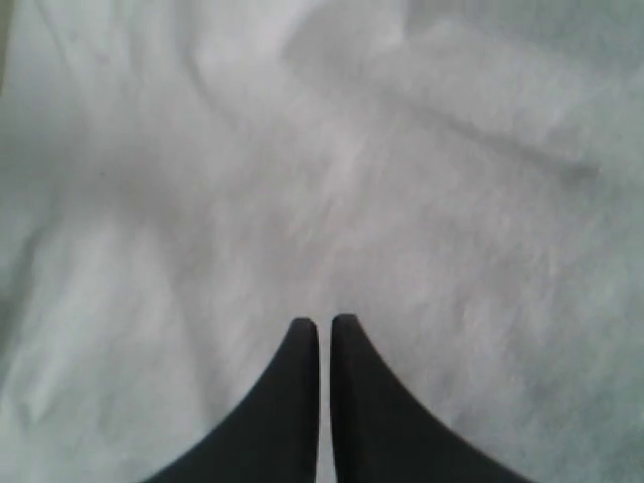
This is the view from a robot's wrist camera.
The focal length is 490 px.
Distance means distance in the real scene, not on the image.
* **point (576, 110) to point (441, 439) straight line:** 8.9 centimeters
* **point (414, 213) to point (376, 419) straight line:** 7.3 centimeters
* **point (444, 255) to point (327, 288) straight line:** 3.7 centimeters
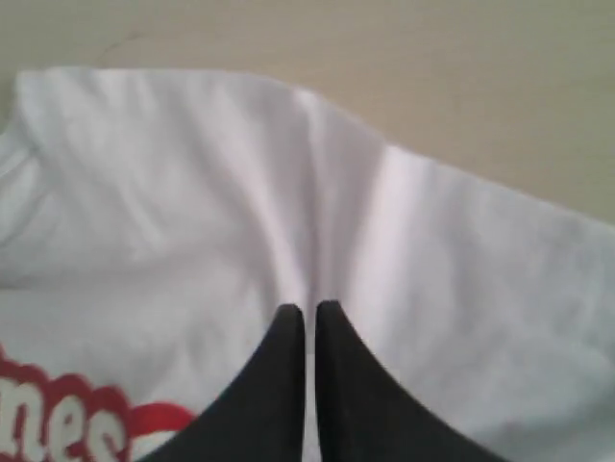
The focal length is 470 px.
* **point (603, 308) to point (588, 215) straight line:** 3.0 centimeters
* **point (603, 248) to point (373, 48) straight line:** 10.5 centimeters
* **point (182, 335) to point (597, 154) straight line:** 18.8 centimeters
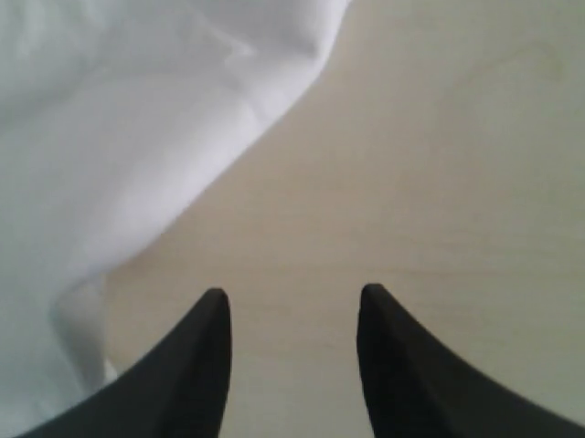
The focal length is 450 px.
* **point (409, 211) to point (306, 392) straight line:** 9.0 centimeters
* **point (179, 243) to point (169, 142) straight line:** 4.3 centimeters
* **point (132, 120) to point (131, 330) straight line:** 9.5 centimeters
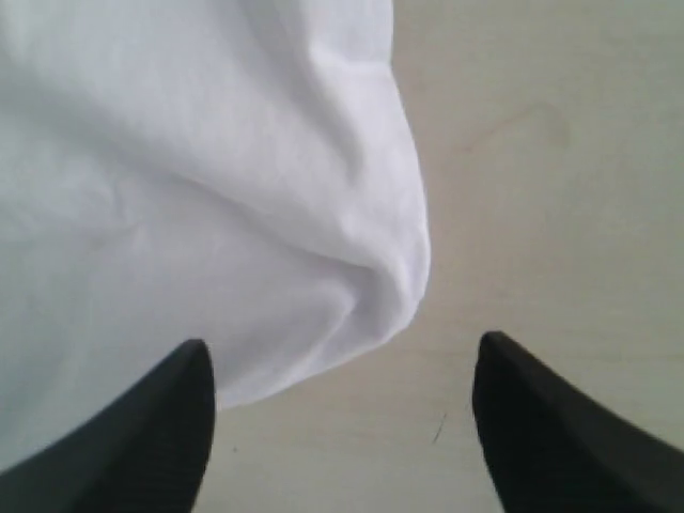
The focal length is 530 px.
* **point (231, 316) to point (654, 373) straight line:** 13.5 centimeters
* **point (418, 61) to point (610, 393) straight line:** 11.4 centimeters
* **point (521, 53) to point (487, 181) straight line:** 3.4 centimeters
